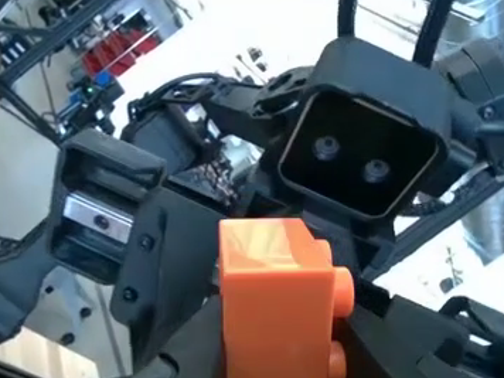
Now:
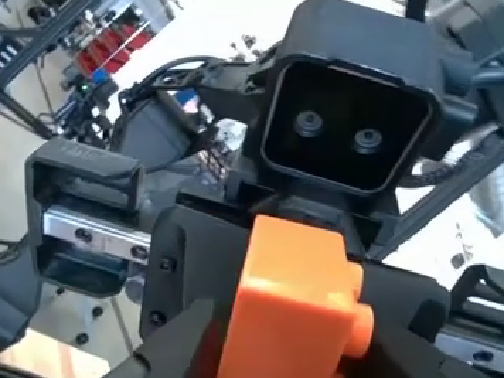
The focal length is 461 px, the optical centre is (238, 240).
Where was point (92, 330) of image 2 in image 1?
[79, 331]
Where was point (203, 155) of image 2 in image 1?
[204, 167]
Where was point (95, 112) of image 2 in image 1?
[99, 115]
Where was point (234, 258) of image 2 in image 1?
hidden
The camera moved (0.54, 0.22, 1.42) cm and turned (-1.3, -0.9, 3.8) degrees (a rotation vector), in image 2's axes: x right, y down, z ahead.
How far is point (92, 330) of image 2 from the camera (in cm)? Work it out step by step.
Same point in image 1: (79, 331)
Lens distortion: small
With the camera's turn undone = (79, 331) rotated by (1.3, 0.9, -3.8) degrees = (94, 330)
Shift in x = 94 - 92 = 2 px, too small to triangulate
Depth by eye: about 302.3 cm
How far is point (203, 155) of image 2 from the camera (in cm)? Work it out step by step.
Same point in image 1: (204, 167)
Lens distortion: small
With the camera's turn undone = (204, 167) rotated by (1.3, 0.9, -3.8) degrees = (206, 159)
Shift in y = 159 - 155 = 4 px, too small to triangulate
Depth by eye: about 50.0 cm
